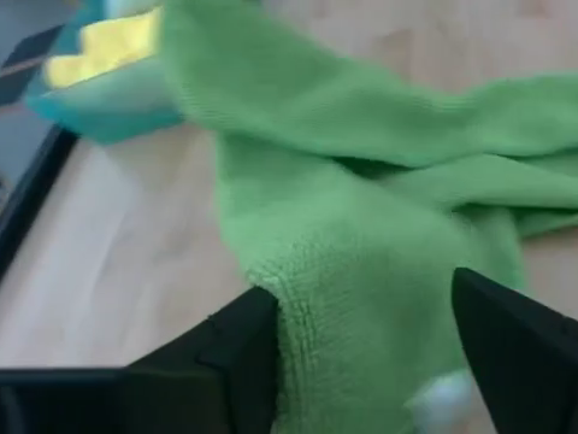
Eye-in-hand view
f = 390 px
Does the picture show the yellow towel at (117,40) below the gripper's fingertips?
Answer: No.
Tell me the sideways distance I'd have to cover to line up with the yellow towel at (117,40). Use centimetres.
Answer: I'd say 22.6 centimetres left.
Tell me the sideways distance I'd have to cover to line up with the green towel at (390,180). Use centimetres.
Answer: I'd say 1.7 centimetres right.
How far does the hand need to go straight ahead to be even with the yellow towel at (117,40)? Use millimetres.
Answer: Approximately 313 millimetres.
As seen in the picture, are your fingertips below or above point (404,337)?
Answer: In the picture, the fingertips are above point (404,337).
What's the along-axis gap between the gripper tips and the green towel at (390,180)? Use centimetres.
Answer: Roughly 10.6 centimetres ahead of the tips.
